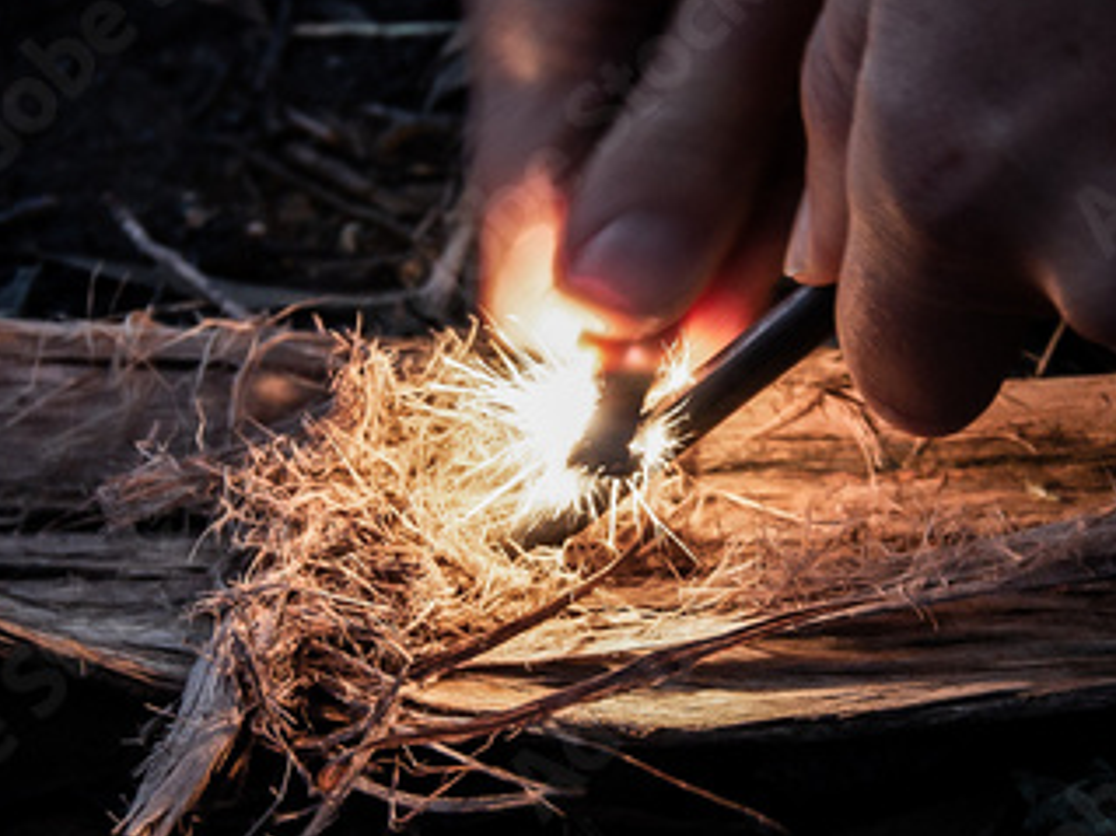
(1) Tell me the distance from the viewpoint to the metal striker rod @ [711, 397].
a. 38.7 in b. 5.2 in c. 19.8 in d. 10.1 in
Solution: d
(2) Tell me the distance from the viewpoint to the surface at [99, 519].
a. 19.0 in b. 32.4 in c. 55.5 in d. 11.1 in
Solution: d
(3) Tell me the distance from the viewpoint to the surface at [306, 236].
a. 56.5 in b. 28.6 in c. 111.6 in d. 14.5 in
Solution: d
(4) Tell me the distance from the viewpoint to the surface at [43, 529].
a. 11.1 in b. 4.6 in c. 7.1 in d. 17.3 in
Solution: a
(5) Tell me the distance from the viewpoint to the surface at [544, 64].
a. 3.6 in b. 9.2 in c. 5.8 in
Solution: b
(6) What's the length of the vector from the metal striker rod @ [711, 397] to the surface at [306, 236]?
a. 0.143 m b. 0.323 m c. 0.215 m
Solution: a
